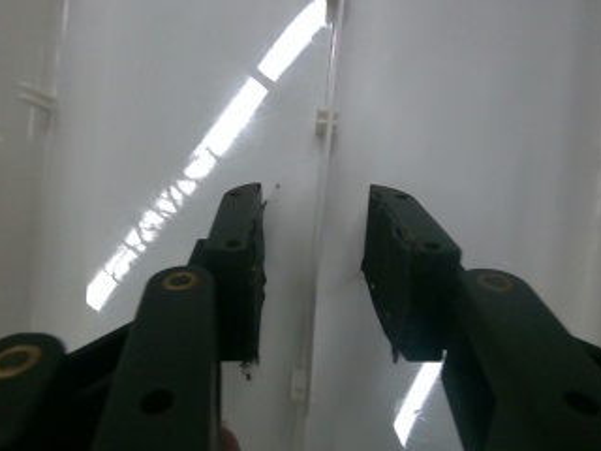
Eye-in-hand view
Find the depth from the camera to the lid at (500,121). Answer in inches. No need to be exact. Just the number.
5

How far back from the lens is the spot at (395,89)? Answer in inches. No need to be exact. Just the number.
5

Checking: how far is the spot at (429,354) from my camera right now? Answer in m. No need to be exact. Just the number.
0.08

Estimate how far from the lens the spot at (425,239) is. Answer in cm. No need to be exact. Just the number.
8

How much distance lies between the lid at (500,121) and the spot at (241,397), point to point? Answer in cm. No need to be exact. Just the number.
11

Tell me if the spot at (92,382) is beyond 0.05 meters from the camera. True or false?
true

